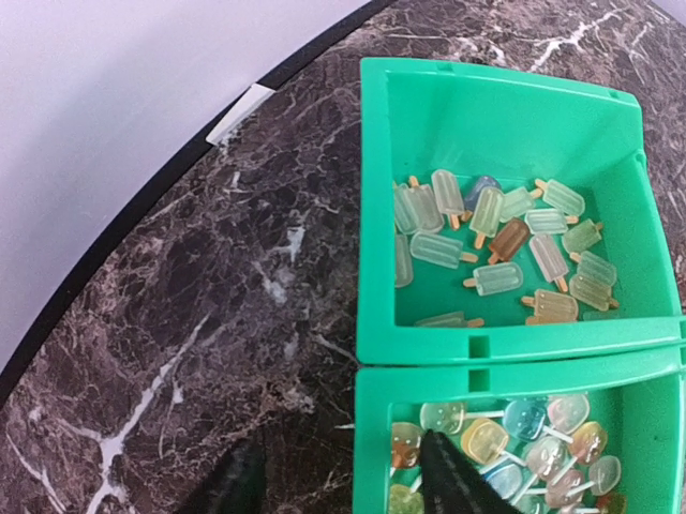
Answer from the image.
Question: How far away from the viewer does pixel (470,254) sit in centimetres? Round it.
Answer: 18 cm

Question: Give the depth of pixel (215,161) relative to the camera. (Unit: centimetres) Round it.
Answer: 22 cm

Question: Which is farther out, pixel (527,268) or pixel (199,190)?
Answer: Pixel (199,190)

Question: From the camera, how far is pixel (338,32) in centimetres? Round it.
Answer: 27 cm

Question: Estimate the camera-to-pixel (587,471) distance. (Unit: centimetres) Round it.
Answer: 14 cm

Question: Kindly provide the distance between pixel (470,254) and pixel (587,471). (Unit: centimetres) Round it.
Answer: 14 cm

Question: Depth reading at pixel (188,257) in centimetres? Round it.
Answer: 20 cm

